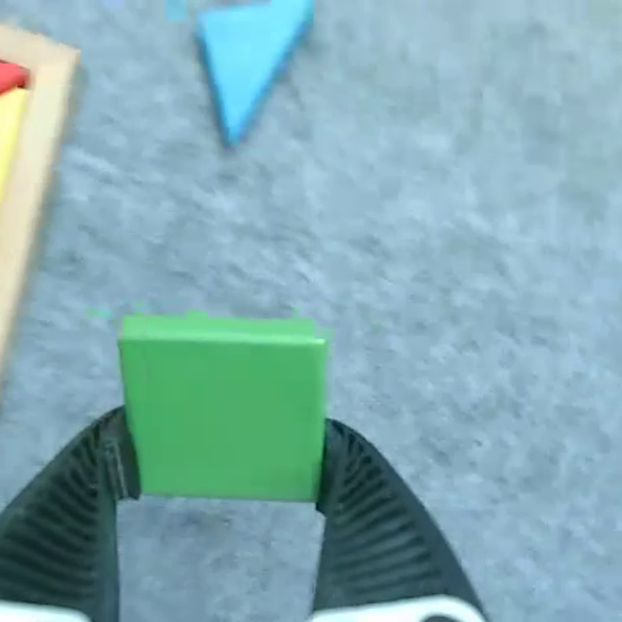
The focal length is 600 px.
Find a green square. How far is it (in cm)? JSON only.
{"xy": [224, 393], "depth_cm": 10.7}
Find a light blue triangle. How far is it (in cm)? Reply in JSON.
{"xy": [248, 40], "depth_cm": 15.5}
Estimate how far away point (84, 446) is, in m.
0.108
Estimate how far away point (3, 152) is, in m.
0.154
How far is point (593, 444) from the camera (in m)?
0.181
